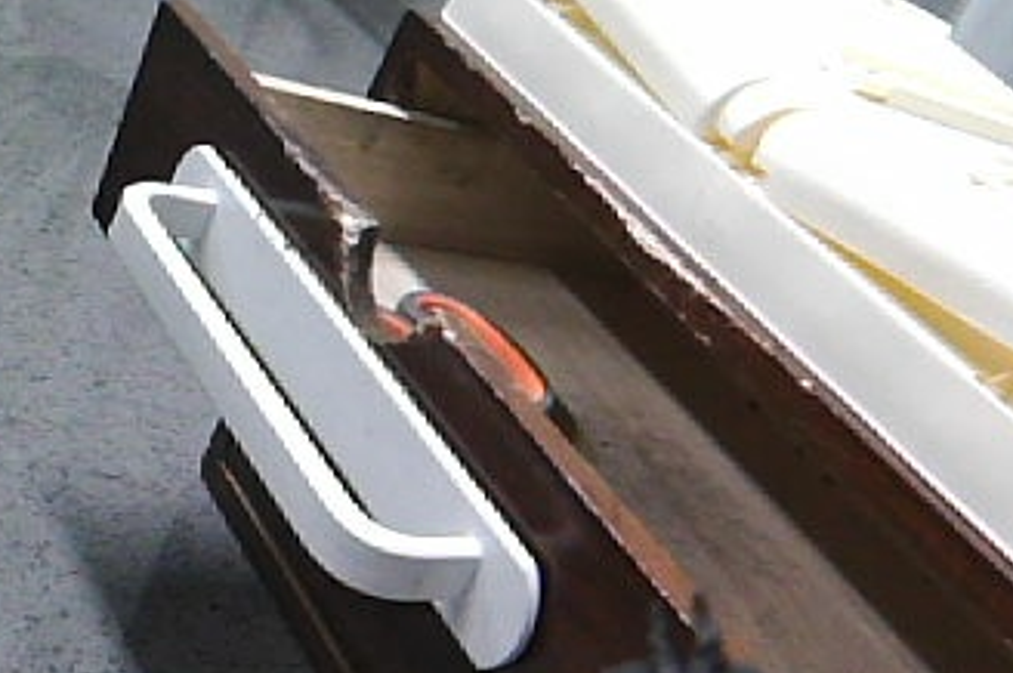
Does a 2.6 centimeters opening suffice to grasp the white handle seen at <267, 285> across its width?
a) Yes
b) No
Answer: b)
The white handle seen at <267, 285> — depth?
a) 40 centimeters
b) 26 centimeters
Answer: a)
